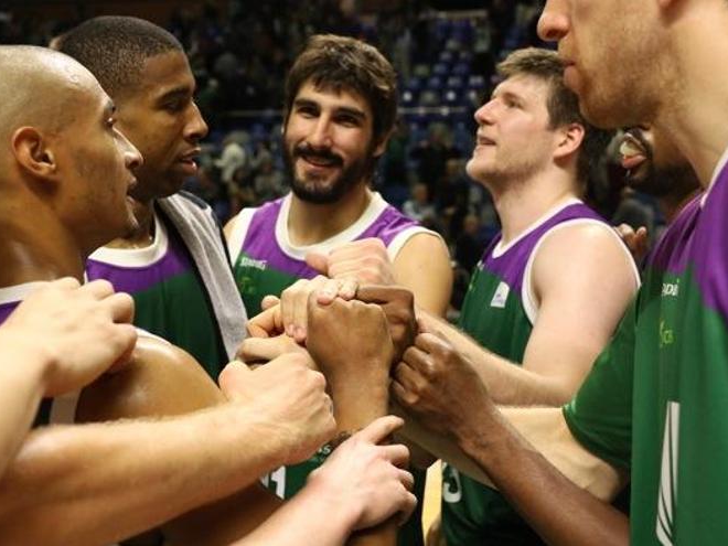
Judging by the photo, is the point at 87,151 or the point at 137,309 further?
the point at 137,309

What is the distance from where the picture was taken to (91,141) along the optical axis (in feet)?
6.64

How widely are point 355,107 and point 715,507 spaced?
279 centimetres

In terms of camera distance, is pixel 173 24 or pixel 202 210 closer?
pixel 202 210

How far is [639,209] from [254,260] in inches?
247

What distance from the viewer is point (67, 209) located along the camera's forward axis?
6.54ft

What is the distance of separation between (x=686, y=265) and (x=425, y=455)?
137cm

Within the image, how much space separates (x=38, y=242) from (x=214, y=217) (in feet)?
5.68

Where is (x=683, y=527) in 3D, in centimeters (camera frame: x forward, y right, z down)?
(159, 43, 34)

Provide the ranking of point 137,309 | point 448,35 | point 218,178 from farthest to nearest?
1. point 448,35
2. point 218,178
3. point 137,309

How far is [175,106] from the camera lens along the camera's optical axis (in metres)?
3.22

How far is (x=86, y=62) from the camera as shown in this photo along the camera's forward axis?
321 cm

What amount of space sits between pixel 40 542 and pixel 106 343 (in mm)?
269

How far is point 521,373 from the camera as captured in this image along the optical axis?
296 centimetres

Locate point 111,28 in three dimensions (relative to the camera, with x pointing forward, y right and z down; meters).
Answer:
(3.20, -0.69, -0.67)

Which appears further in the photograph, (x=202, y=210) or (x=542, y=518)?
(x=202, y=210)

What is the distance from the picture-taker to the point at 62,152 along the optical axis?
1991mm

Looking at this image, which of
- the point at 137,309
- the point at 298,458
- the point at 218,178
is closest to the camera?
the point at 298,458

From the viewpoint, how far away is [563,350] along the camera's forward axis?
3.14 m

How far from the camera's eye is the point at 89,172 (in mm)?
2020

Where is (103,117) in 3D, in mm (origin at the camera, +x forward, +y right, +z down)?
(2059, -456, -272)

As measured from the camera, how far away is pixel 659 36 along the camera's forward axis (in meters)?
1.76

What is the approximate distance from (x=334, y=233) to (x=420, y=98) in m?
11.3
